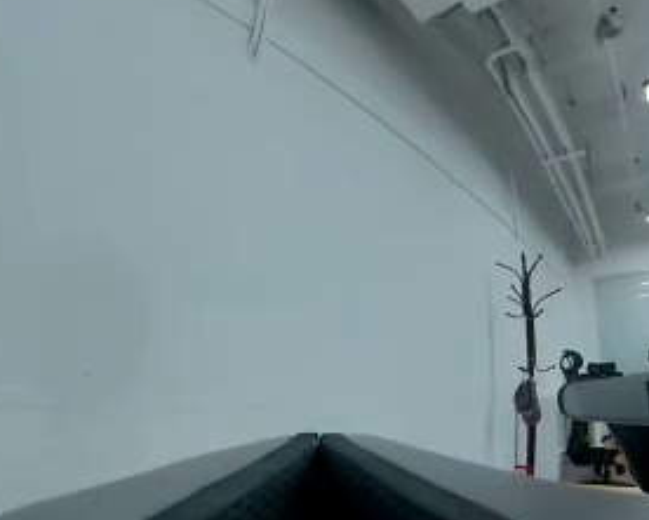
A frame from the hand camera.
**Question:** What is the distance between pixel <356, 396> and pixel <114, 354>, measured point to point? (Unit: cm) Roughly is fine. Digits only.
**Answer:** 76

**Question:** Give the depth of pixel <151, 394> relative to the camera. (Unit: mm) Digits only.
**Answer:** 684

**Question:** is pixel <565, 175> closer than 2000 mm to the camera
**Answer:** No.

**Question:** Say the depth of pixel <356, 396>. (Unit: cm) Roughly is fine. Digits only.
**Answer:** 112

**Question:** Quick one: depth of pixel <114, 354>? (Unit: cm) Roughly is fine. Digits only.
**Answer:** 65

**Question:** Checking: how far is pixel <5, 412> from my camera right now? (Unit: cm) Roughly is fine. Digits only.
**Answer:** 48

